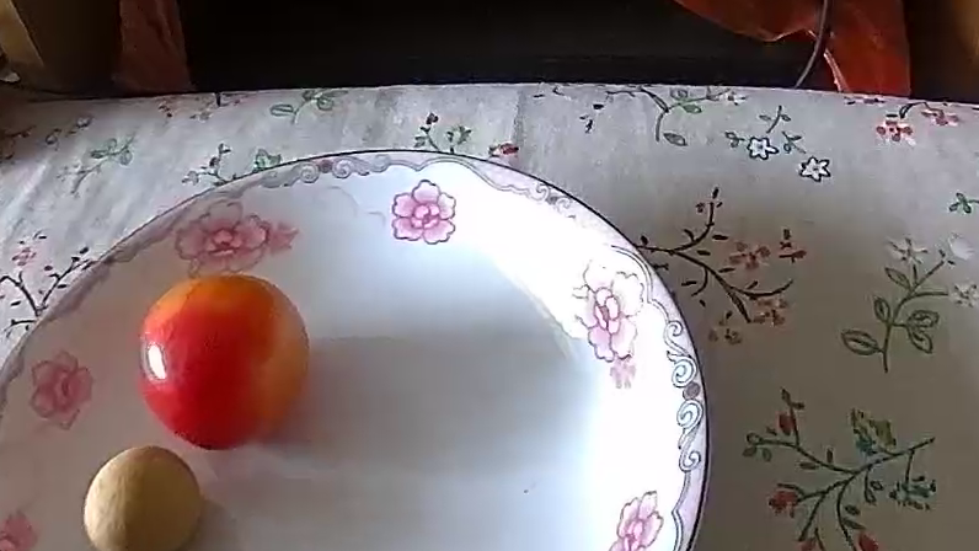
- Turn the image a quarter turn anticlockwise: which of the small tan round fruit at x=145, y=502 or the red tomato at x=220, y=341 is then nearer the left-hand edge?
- The red tomato.
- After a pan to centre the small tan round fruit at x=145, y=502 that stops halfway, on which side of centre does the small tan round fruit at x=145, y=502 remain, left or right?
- Left.
